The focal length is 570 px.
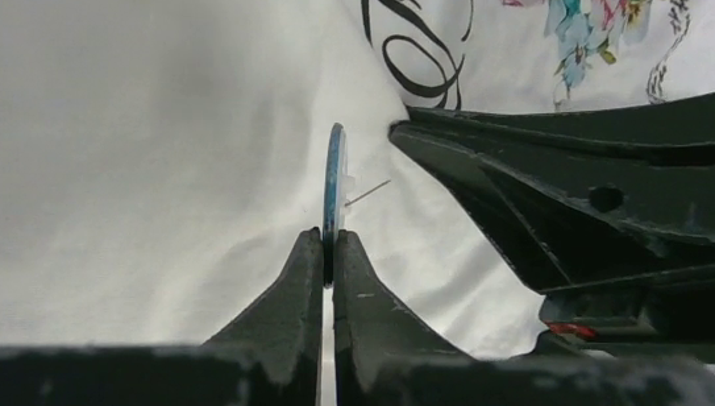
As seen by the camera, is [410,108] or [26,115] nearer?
[26,115]

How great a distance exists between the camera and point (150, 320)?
17.3 cm

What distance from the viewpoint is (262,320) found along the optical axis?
3.50 inches

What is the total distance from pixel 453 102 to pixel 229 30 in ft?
0.353

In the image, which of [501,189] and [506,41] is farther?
[506,41]

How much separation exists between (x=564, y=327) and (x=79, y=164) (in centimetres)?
16.2

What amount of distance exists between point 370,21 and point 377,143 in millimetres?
45

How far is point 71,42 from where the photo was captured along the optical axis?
136 mm

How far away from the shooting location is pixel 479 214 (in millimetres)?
211

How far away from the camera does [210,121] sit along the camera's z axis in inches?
6.60

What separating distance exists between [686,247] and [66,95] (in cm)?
16.4

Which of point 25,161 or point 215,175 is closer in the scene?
point 25,161

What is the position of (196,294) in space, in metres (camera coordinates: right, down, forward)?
(-0.051, 0.029, 0.182)

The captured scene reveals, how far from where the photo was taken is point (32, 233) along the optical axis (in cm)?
14.4

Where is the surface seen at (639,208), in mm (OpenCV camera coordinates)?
(72, 1, 149)

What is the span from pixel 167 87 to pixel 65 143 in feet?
0.101

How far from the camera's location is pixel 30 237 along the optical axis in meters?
0.144

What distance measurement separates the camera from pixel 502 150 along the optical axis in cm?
18.1

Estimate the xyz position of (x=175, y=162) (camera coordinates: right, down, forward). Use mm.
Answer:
(-53, -12, 164)

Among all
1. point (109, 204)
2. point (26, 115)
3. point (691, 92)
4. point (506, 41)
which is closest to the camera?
point (26, 115)

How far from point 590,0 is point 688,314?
0.178m

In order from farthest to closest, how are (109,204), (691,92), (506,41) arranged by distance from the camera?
(691,92)
(506,41)
(109,204)

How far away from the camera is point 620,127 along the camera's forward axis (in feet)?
0.544
